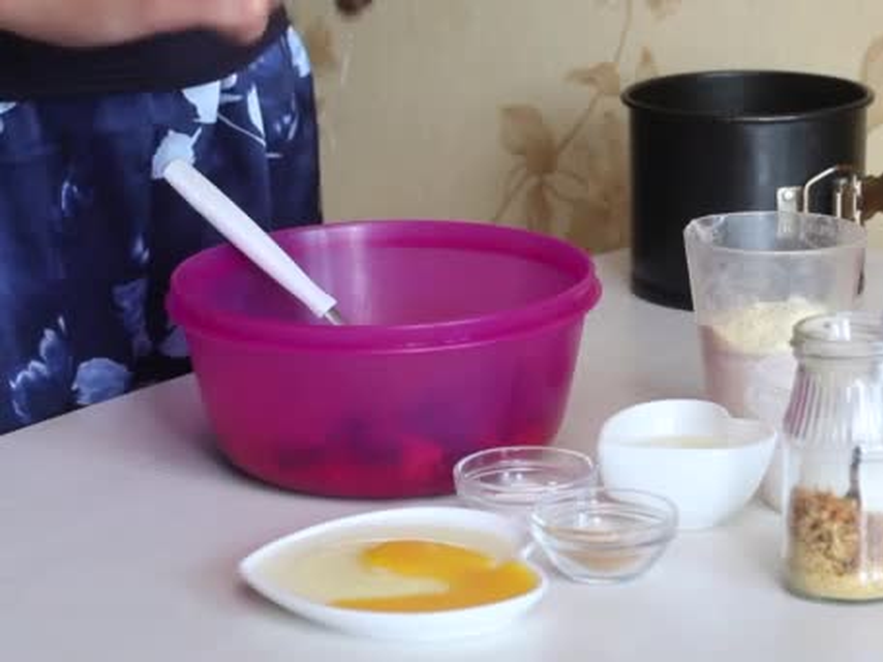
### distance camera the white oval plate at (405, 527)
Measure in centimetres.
Approx. 141.9 cm

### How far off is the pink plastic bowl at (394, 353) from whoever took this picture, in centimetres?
Approx. 144.6 cm

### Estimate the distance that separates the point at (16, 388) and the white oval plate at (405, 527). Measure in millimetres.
Approx. 466 mm

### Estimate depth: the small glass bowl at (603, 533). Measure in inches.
Approx. 54.0 in

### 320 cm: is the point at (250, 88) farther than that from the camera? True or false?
False

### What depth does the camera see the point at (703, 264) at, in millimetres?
Approx. 1577 mm

